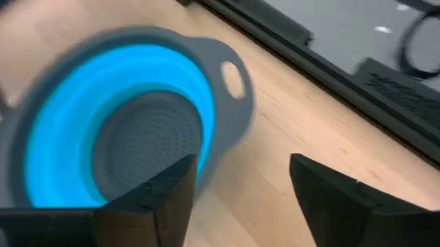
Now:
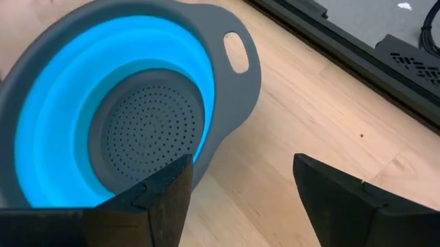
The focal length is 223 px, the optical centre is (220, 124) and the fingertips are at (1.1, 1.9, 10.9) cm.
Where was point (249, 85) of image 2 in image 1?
[243, 106]
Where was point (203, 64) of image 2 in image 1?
[202, 87]
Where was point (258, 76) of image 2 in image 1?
[252, 100]
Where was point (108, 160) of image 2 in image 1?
[110, 173]
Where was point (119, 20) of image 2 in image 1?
[126, 49]
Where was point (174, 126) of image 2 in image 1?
[175, 144]
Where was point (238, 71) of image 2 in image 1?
[233, 93]
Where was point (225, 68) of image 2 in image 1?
[223, 91]
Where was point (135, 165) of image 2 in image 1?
[136, 178]
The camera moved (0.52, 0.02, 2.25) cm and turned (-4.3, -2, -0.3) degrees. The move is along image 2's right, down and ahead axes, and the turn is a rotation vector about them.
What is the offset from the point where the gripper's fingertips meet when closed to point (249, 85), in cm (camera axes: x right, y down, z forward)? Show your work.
Match in image 1: (243, 106)
Lens distortion: small
Without the rotation = (243, 106) rotated by (4.3, 2, 0.3) degrees = (251, 89)
Shift in y = 89 − 85 = 4 px, too small to triangulate
Depth by eye ≈ 15.0 cm
Right of the camera = (x − centre x) × depth ÷ focal length = (249 − 220) × 15.0 ÷ 223 = 2.0 cm
Down from the camera = (y − centre y) × depth ÷ focal length = (85 − 124) × 15.0 ÷ 223 = -2.6 cm
From the fingertips = (right, down, depth) − fingertips = (2.0, -2.6, 15.0) − (1.1, 1.9, 10.9) = (0.9, -4.5, 4.1) cm
Between the fingers? no
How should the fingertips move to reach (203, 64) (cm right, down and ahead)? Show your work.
Match in image 1: (202, 87)
Lens distortion: small
Without the rotation = (202, 87) rotated by (4.3, 2, 0.3) degrees = (210, 70)
Shift in x = 210 − 203 = 7 px, too small to triangulate
Depth by eye ≈ 19.5 cm
Right of the camera = (x − centre x) × depth ÷ focal length = (203 − 220) × 19.5 ÷ 223 = -1.5 cm
Down from the camera = (y − centre y) × depth ÷ focal length = (64 − 124) × 19.5 ÷ 223 = -5.2 cm
From the fingertips = (right, down, depth) − fingertips = (-1.5, -5.2, 19.5) − (1.1, 1.9, 10.9) = (-2.6, -7.1, 8.6) cm
Between the fingers? no
